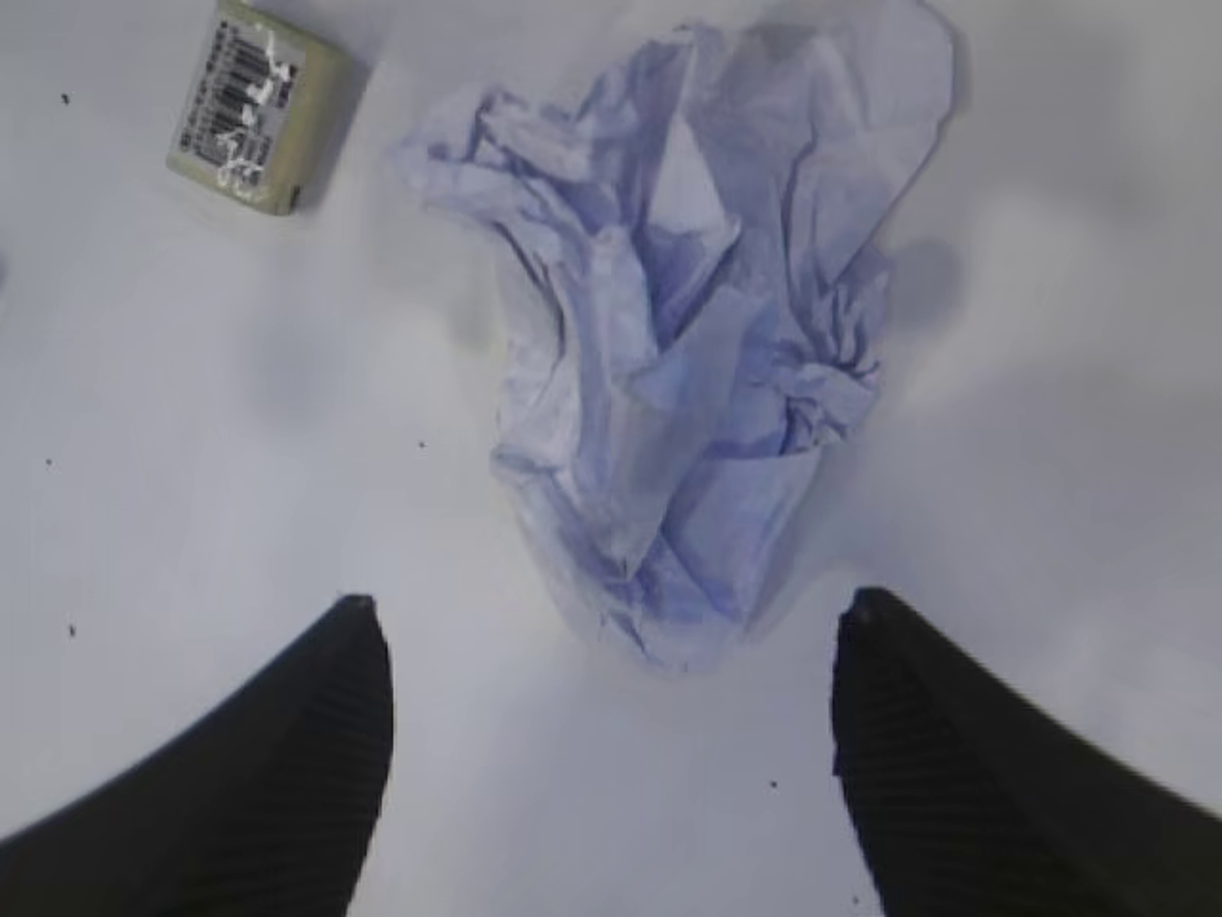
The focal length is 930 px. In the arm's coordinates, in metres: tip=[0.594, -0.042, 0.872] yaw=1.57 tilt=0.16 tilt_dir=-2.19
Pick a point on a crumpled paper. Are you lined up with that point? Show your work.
Crumpled paper: at (699, 365)
Spot straight below the gripper: (624, 536)
Offset right in the picture ~ 0.011 m
Offset up in the picture ~ 0.027 m
Picture right, in the arm's axes = (cos(yaw), sin(yaw)) = (cos(1.57), sin(1.57)) = (0.001, 1.000)
Picture up, in the arm's axes = (-sin(yaw), cos(yaw)) = (-1.000, 0.001)
Move = offset right * picture right + offset up * picture up = 0.011 * (0.001, 1.000) + 0.027 * (-1.000, 0.001) = (-0.027, 0.011) m
New position = tip + move = (0.594, -0.042) + (-0.027, 0.011) = (0.567, -0.031) m
Distance to move = sqrt((-0.027)**2 + 0.011**2) = 0.029 m
Lined up (within 0.02 m)? 0.029 >= 0.02, so no
